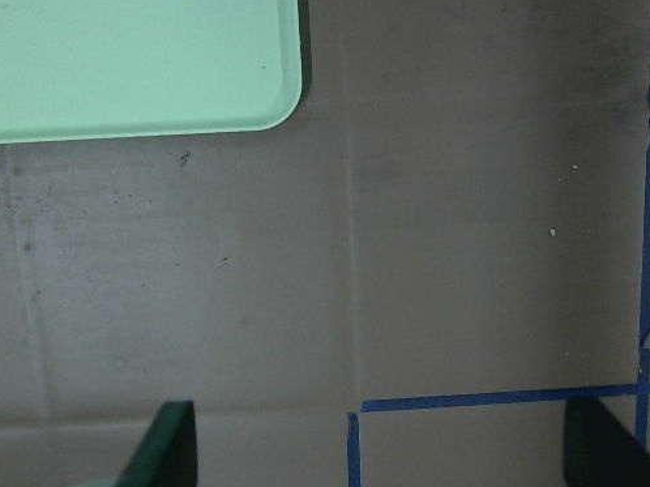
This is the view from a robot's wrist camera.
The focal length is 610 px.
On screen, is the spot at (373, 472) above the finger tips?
no
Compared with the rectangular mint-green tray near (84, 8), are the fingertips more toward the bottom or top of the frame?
bottom
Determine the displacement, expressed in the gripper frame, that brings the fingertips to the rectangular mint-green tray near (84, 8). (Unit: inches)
left by 7.4; up by 6.4; forward by 11.1
